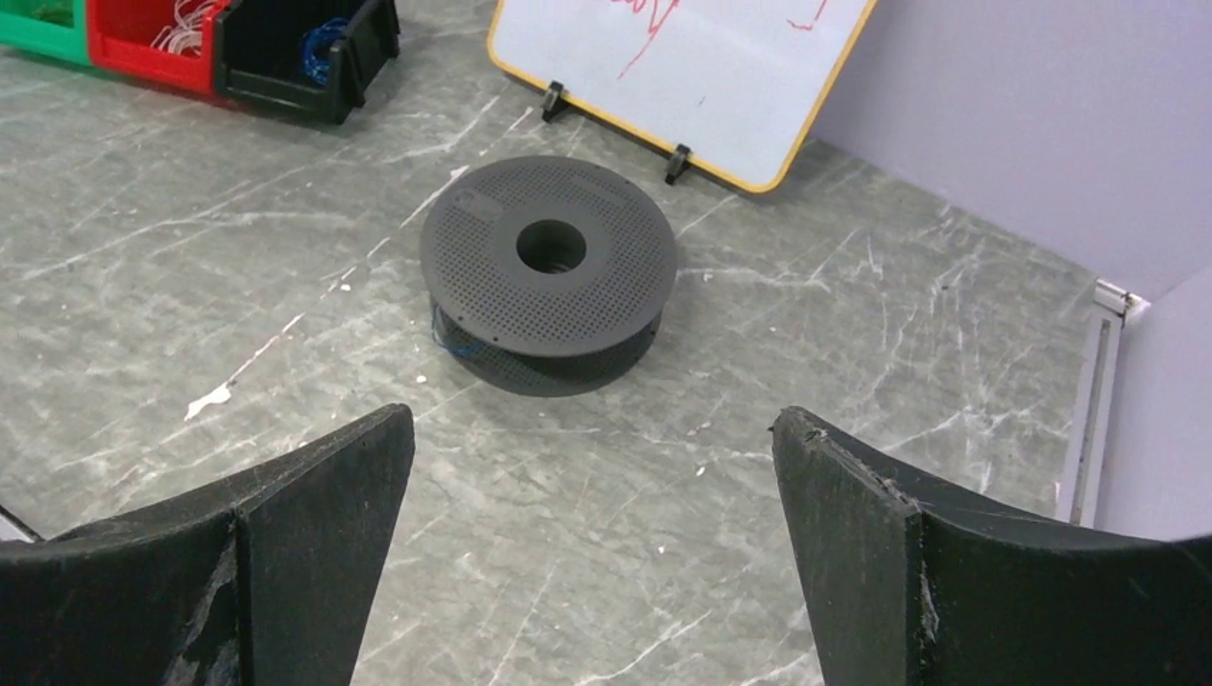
Since the black bin at (266, 56) won't move, the black perforated plastic spool at (545, 378) must go to the left in the image to meet it.
Carrying the grey spool at (549, 249) to the black bin at (266, 56) means a horizontal move to the left in the frame.
Looking at the image, the black bin at (266, 56) is positioned relative to the grey spool at (549, 249) in this vertical direction: up.
the on-screen vertical direction for getting the black perforated plastic spool at (545, 378) to the grey spool at (549, 249) is up
